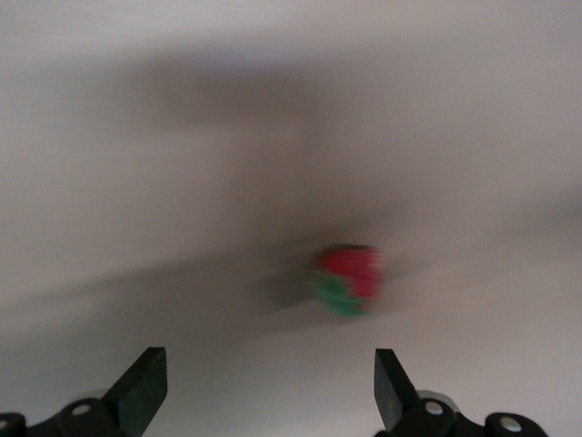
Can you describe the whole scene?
A small, blurry red and green object that looks like a strawberry sits on a plain pale surface. Soft shadows spread across the surface around it. Two black gripper fingers reach in from the bottom left and bottom right.
So how far away from us is the stray strawberry at (x=349, y=279) in this picture? A rough figure will do. Tell me briefly.
Estimated at 7 inches.
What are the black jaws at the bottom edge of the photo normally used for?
Gripping and picking up objects
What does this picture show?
It shows a blurry, strawberry-like red and green object on a pale, shadowed surface, with a black gripper's two fingers at the bottom.
